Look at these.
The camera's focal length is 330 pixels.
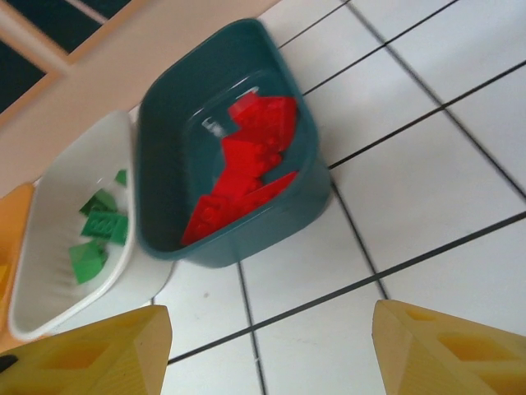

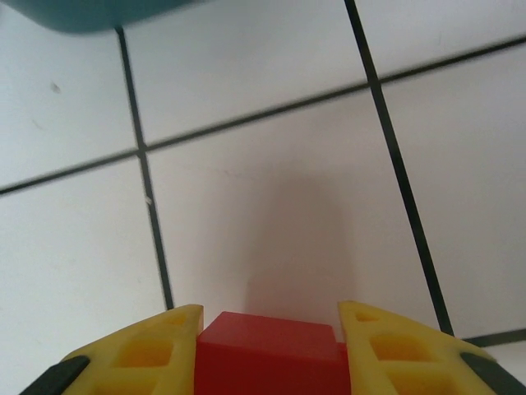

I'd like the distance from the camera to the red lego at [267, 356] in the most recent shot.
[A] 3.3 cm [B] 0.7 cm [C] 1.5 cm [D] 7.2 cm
D
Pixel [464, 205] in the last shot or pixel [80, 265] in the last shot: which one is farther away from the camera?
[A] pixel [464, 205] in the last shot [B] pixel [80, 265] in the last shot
B
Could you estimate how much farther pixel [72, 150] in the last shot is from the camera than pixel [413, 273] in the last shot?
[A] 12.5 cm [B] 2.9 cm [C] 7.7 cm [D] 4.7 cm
B
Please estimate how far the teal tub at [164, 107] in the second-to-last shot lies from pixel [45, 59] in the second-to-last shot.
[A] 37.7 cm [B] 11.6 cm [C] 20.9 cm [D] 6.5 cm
C
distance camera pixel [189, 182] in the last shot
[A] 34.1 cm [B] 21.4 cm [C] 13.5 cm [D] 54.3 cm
C
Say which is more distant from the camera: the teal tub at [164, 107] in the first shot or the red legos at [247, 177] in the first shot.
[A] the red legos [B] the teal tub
B
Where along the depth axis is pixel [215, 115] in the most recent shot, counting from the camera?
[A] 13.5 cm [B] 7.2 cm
A
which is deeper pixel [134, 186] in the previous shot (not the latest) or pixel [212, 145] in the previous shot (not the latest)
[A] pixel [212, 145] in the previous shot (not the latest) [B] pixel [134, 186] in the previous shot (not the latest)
A
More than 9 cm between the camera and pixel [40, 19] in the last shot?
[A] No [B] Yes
B
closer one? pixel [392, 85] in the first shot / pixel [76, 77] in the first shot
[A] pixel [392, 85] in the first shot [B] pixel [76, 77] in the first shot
A
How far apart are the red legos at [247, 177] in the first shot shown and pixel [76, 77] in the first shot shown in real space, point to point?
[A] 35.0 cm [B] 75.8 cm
A
